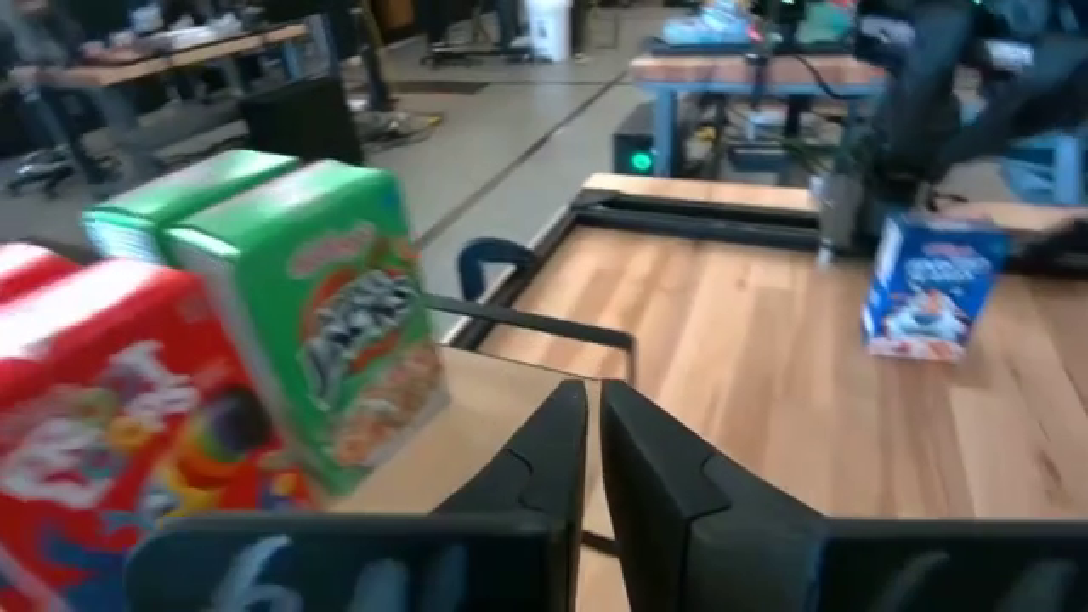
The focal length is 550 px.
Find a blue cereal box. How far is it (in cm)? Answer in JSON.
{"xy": [942, 254], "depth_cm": 43.0}
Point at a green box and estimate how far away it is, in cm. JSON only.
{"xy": [300, 252], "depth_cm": 19.0}
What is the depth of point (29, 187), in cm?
337.7
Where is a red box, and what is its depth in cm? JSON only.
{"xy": [141, 442], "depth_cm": 15.2}
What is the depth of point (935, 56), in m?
0.308
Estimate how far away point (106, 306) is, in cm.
14.4
